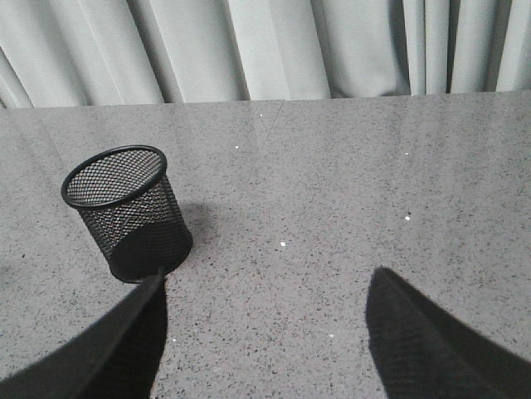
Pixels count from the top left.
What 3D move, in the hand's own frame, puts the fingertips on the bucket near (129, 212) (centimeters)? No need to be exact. left by 11, then down by 6, then forward by 21
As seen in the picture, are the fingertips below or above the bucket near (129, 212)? below
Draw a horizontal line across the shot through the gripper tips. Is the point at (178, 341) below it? yes
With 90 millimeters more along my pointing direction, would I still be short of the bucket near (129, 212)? yes
